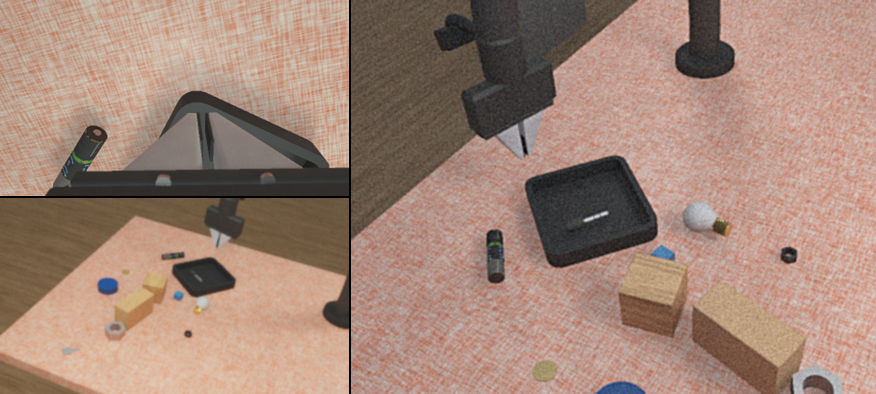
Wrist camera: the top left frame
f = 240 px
Tell me the end-effector-frame translation to the battery near [82, 155]. Use centimeters.

left by 8.9, down by 5.2, forward by 4.0

